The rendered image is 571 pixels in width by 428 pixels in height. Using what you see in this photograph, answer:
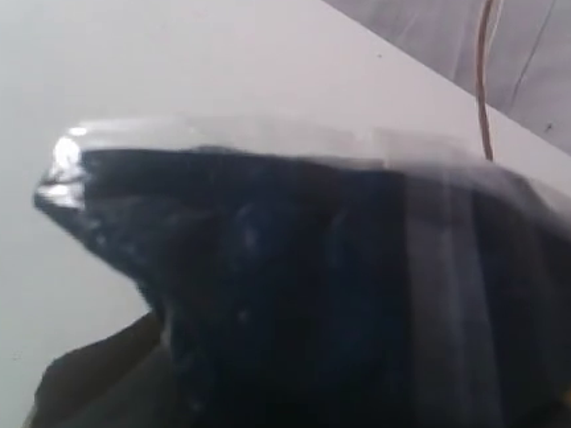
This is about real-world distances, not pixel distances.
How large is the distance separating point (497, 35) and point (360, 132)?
0.762 feet

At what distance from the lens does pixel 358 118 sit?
623 millimetres

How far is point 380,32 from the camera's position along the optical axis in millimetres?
872

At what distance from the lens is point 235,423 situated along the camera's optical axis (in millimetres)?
75

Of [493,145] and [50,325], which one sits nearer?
[50,325]

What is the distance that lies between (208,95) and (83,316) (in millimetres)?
248

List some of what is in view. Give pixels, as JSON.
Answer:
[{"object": "pasta pack", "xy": [353, 297]}]

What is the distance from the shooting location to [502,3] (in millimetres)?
670

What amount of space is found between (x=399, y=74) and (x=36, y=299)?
0.395m

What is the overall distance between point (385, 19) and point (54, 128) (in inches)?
17.71

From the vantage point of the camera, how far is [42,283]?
527 millimetres

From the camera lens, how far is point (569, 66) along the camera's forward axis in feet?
2.114

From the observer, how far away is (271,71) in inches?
26.18

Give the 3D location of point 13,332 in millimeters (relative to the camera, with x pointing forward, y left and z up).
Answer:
(503, 196, -85)

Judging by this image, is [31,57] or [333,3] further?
[333,3]

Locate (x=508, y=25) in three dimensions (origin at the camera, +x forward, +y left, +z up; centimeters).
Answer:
(68.1, -24.1, 20.4)

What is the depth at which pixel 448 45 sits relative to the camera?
0.775m

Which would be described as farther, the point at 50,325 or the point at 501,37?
the point at 501,37
